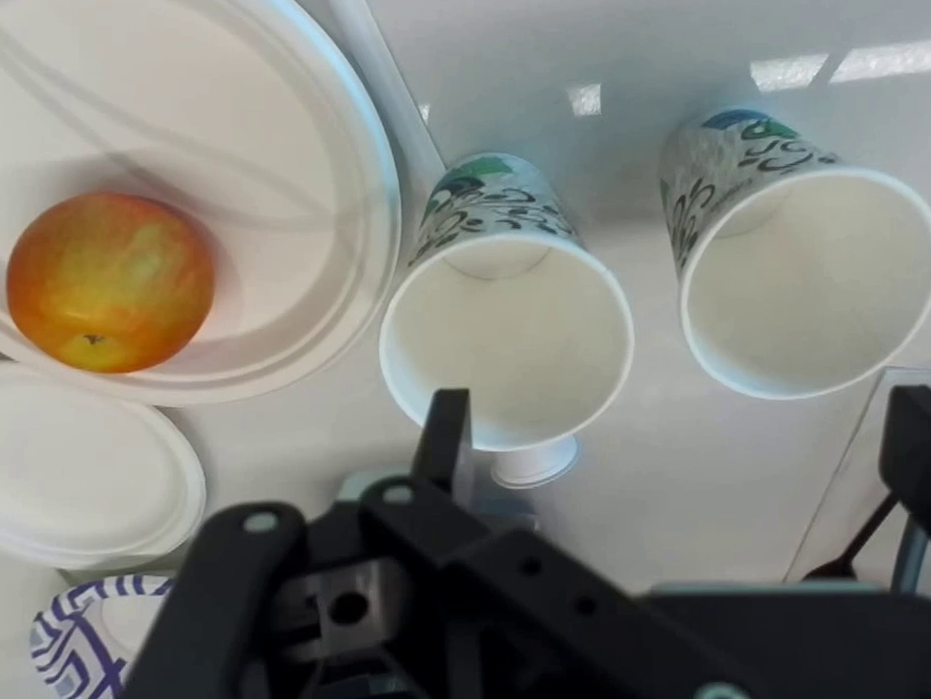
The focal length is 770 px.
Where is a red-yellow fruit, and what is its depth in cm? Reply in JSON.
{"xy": [109, 276], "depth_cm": 30.5}
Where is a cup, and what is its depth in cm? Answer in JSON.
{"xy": [801, 232], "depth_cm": 32.0}
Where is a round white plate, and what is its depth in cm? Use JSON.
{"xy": [54, 466], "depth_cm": 42.4}
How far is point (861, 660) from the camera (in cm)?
8.4
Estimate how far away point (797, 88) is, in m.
0.328
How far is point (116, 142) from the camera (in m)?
0.330
